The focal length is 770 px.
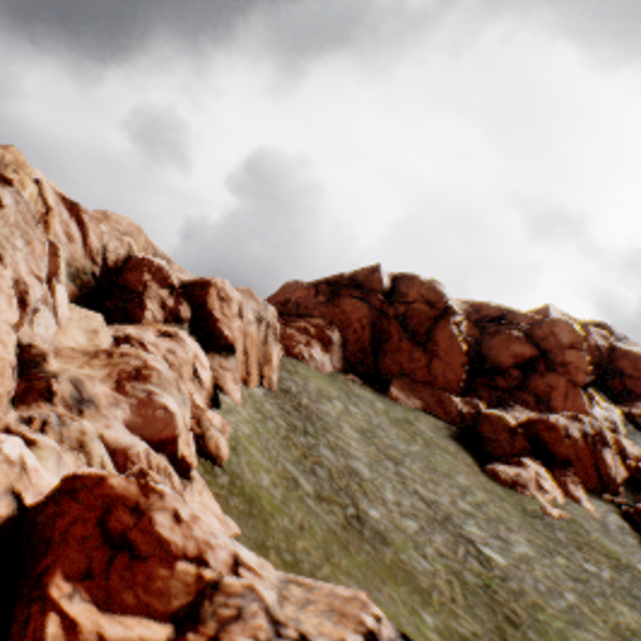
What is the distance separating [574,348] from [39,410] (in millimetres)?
59323

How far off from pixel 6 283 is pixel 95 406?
22.5ft

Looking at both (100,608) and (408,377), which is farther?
(408,377)

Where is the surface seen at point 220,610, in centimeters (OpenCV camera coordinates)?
(-186, 503, 1415)

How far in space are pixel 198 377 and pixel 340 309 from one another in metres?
28.5

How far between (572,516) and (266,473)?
27990mm

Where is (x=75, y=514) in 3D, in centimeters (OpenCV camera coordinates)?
(-470, 365, 1462)

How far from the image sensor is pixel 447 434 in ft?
202

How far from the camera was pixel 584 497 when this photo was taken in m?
61.0

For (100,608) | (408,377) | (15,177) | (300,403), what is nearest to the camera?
(100,608)

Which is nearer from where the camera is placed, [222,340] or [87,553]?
[87,553]

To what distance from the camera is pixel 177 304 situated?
141 feet

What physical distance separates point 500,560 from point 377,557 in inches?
384

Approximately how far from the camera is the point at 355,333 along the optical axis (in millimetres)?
64349

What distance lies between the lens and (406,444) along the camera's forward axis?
54486mm

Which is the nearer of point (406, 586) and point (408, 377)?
point (406, 586)

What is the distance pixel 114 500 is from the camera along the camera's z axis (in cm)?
1487

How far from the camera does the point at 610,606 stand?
4571 centimetres

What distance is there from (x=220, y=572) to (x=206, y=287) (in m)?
31.0

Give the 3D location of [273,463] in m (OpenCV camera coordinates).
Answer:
(-2.53, 6.76, 38.43)

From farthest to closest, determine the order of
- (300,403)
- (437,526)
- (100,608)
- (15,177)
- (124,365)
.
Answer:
(300,403) > (437,526) > (15,177) > (124,365) > (100,608)

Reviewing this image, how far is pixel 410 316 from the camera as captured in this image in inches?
2687

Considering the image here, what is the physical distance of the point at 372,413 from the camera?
5660 cm
